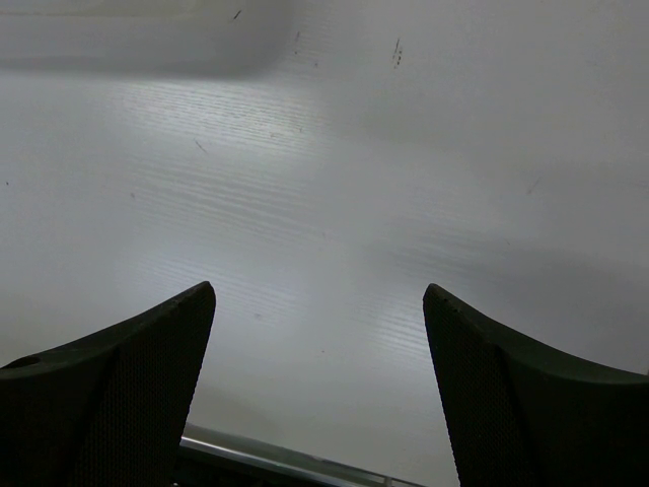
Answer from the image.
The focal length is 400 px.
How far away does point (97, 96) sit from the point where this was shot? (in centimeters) approx. 30.8 cm
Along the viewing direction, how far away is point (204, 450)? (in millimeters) approx. 366 mm
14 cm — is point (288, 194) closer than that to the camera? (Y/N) N
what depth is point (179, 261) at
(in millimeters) approx. 328 mm
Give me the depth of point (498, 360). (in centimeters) approx. 8.1 cm
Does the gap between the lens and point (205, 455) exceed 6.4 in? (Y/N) Y
